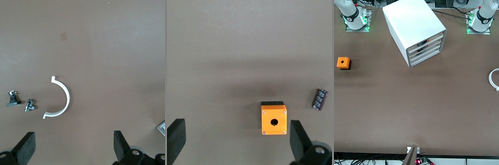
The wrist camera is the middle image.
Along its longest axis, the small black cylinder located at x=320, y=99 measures 6.7 cm.
